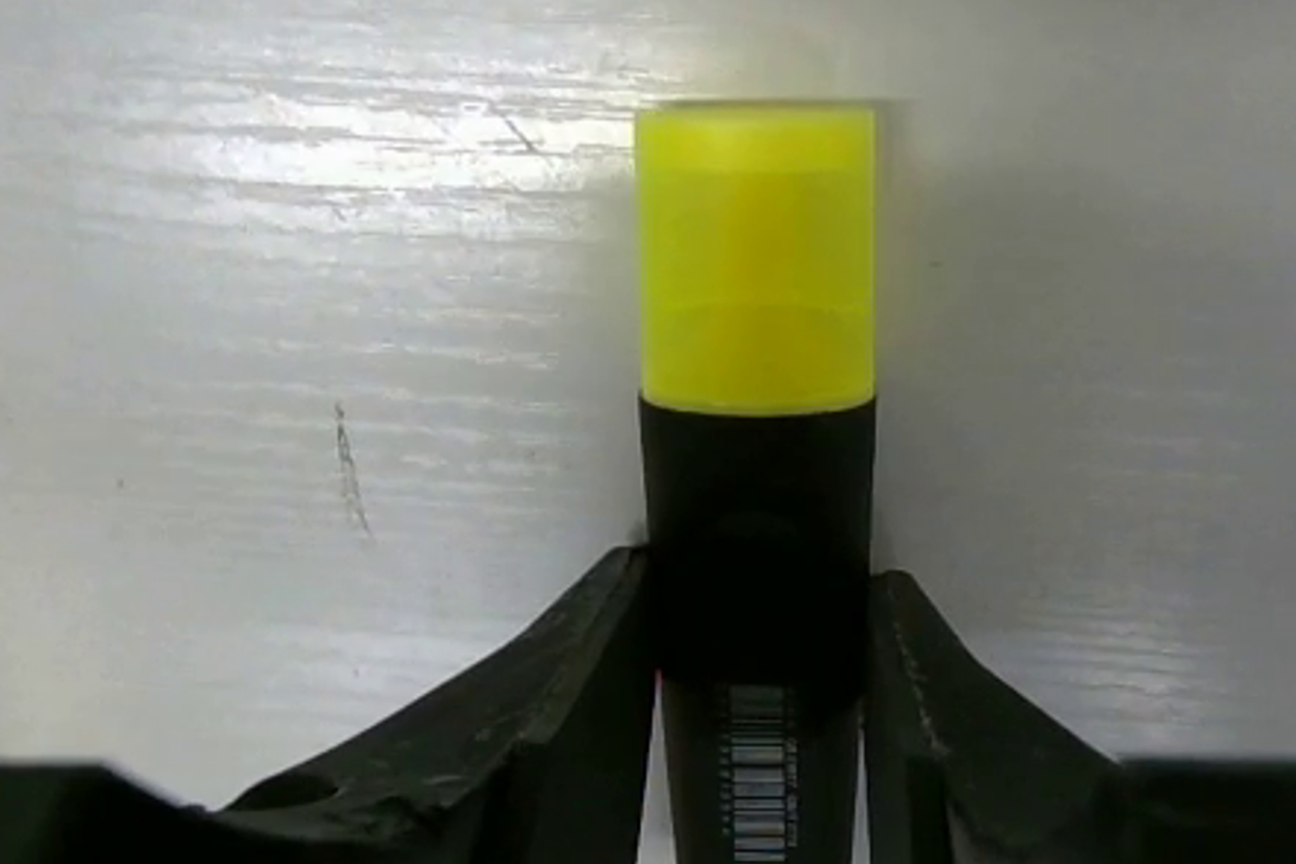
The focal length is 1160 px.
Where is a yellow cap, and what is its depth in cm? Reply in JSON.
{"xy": [756, 195], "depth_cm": 11.5}
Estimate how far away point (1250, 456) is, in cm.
14.5
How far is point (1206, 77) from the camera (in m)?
0.13
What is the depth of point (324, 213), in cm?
13.5
